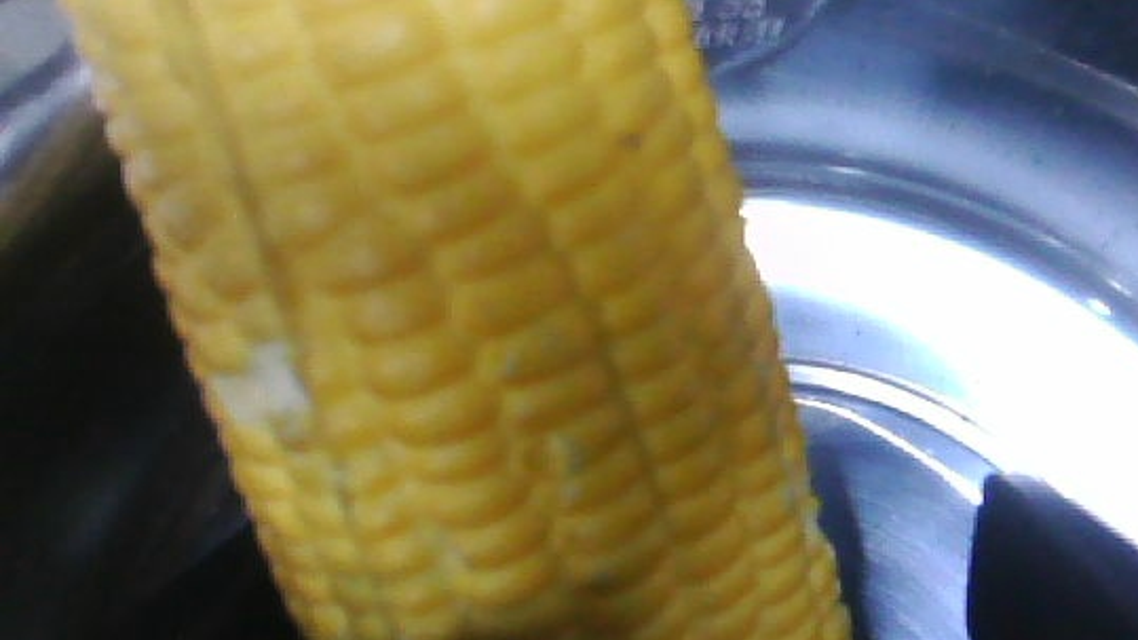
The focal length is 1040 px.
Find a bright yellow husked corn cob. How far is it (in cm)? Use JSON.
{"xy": [406, 98], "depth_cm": 6.7}
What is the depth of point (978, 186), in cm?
15.9
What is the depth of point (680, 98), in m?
0.076
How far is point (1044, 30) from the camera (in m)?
0.134
